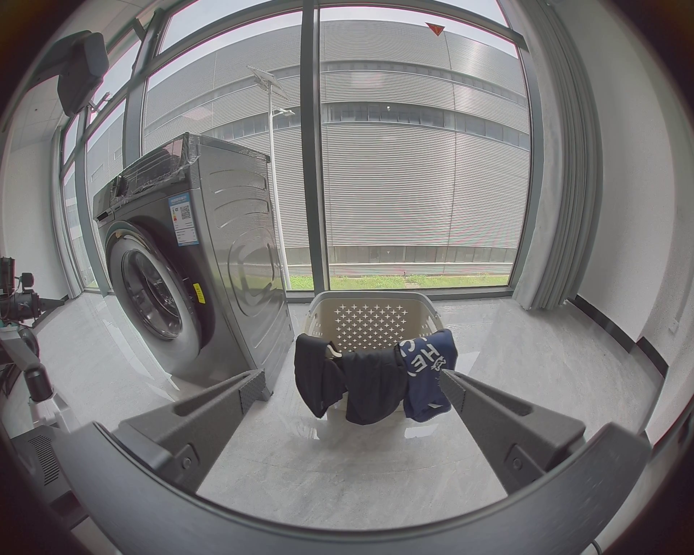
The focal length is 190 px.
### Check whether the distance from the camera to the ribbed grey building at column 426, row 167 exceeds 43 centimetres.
yes

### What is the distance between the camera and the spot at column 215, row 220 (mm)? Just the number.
366

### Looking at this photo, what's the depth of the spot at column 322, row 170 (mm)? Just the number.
963

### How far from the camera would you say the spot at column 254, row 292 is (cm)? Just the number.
55.0

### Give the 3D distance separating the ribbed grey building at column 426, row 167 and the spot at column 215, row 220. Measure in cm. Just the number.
107.6

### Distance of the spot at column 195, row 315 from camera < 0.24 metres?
no

